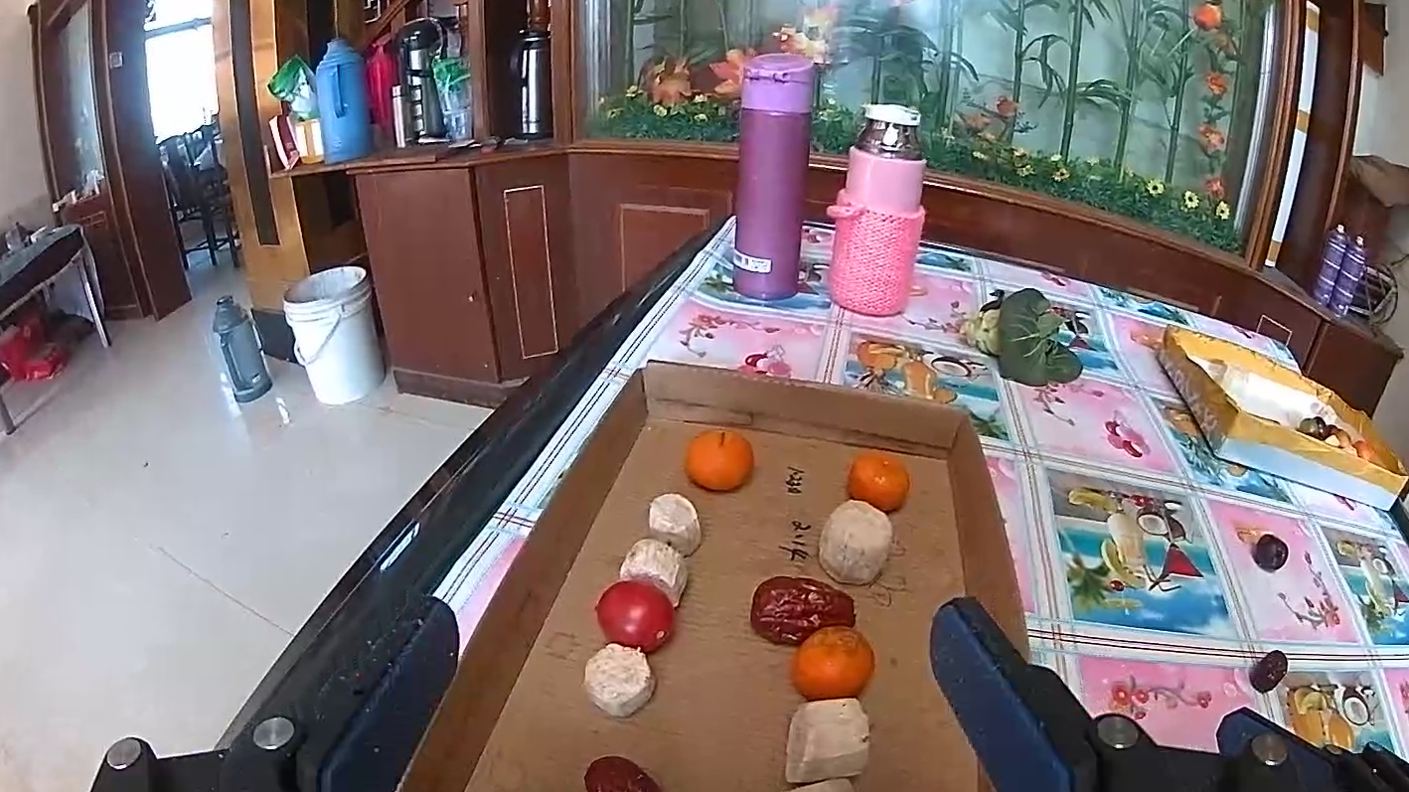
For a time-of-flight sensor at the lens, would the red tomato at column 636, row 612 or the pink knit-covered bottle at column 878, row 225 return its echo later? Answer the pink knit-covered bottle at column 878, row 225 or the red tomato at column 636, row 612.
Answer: the pink knit-covered bottle
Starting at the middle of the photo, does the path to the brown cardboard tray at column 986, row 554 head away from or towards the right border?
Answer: towards
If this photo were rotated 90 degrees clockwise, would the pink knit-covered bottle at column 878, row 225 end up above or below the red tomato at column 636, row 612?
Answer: below
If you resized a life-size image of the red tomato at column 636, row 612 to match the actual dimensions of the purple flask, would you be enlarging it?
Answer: yes
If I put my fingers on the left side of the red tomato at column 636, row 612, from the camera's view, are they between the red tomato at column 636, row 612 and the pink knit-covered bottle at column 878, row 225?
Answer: no
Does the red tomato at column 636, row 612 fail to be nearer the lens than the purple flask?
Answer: no
